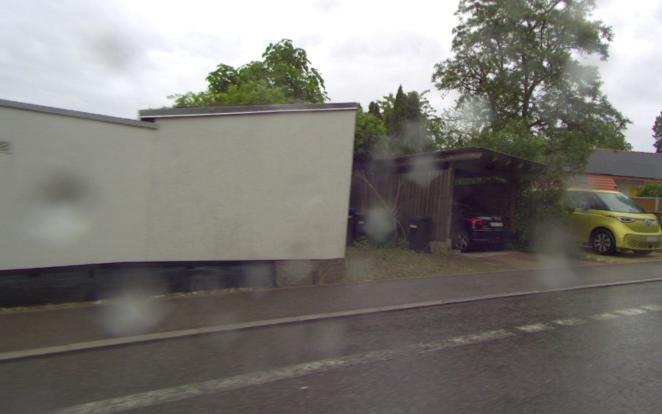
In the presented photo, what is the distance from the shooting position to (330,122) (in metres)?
7.32

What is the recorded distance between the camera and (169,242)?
6.32 metres

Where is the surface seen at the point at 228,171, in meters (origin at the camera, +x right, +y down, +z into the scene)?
(-1.51, -0.50, 6.63)

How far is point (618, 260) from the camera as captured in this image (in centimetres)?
1056

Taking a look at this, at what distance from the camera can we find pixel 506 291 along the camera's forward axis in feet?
23.0

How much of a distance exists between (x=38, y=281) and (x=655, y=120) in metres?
65.1

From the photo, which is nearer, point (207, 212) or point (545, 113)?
point (207, 212)

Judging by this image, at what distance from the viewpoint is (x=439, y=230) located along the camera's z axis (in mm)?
11007

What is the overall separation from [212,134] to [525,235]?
9.47m

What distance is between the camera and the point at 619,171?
33.9 meters

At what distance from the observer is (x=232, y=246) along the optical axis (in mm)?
6697

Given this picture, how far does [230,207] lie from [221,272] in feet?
3.05

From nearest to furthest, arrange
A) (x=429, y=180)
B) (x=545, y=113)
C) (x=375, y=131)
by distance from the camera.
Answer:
(x=429, y=180) < (x=375, y=131) < (x=545, y=113)

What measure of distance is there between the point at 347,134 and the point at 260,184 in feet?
5.68

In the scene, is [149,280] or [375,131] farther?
[375,131]

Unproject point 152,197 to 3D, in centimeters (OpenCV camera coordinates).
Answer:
(-242, -12, 619)

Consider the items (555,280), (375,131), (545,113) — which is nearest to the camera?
(555,280)

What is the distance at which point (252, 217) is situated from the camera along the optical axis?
6.82 metres

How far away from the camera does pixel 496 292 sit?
6.88 metres

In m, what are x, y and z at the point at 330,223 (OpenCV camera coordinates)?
(0.00, 0.27, 7.44)

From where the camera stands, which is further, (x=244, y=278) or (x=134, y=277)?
(x=244, y=278)

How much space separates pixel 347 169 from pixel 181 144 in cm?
265

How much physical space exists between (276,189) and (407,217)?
520 centimetres
